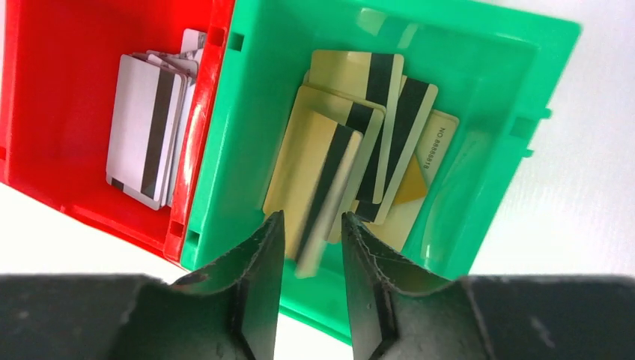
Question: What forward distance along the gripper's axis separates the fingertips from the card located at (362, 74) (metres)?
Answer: 0.081m

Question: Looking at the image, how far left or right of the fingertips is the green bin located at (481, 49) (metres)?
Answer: right 0.064m

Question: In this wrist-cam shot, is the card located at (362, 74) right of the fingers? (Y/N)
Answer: Y

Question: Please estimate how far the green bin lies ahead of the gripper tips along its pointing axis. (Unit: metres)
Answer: 0.033m

